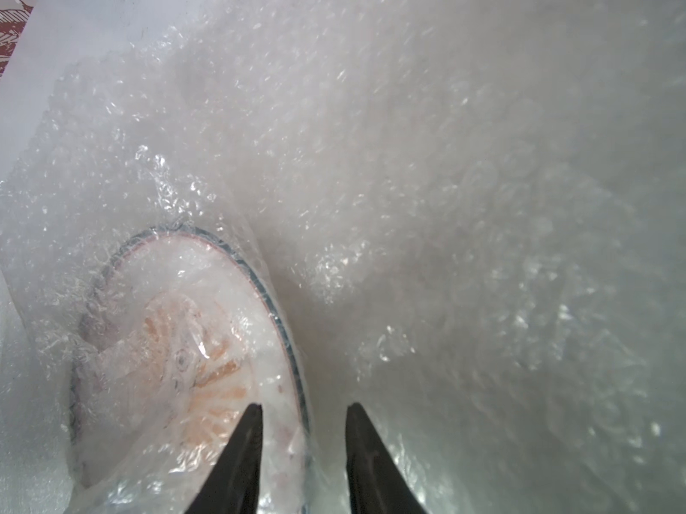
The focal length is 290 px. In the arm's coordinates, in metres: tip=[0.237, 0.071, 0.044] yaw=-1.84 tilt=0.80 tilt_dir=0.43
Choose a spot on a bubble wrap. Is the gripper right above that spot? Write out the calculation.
Bubble wrap: at (464, 159)
Spot straight below the gripper: (344, 393)
Gap right in the picture ≈ 0.048 m
Gap up in the picture ≈ 0.083 m
Picture right, in the arm's axes = (cos(yaw), sin(yaw)) = (cos(-1.84), sin(-1.84)) = (-0.266, -0.964)
Picture up, in the arm's axes = (-sin(yaw), cos(yaw)) = (0.964, -0.266)
Move = gap right · picture right + gap up · picture up = 0.048 · (-0.266, -0.964) + 0.083 · (0.964, -0.266) = (0.067, -0.068) m
New position = tip + move = (0.237, 0.071) + (0.067, -0.068) = (0.304, 0.003) m
Length of the move = √(0.067² + (-0.068)²) = 0.095 m
Lined up (within 0.02 m)? 0.095 ≥ 0.02, so no
